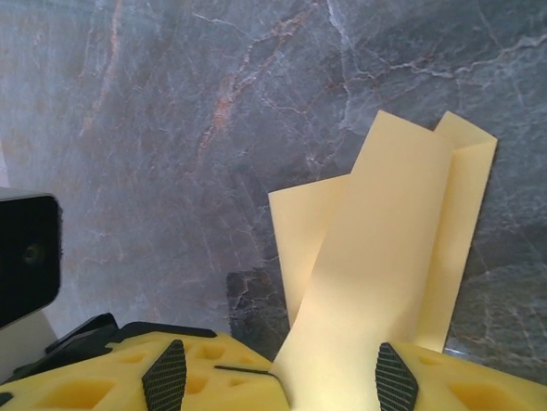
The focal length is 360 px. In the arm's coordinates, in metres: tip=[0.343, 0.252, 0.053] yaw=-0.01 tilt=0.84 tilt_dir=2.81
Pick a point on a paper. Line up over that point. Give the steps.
Paper: at (362, 291)
Where the gripper would land: (325, 331)
Offset right in the picture ≈ 0.009 m
Offset up in the picture ≈ 0.014 m
Picture right, in the arm's axes = (cos(yaw), sin(yaw)) = (cos(-0.01), sin(-0.01)) = (1.000, -0.010)
Picture up, in the arm's axes = (-sin(yaw), cos(yaw)) = (0.010, 1.000)
Move = offset right × picture right + offset up × picture up = 0.009 × (1.000, -0.010) + 0.014 × (0.010, 1.000) = (0.009, 0.014) m
Target = tip + move = (0.343, 0.252) + (0.009, 0.014) = (0.352, 0.266) m
Distance to move = √(0.009² + 0.014²) = 0.017 m
Lined up already (within 0.02 m)? 0.017 < 0.02, so yes
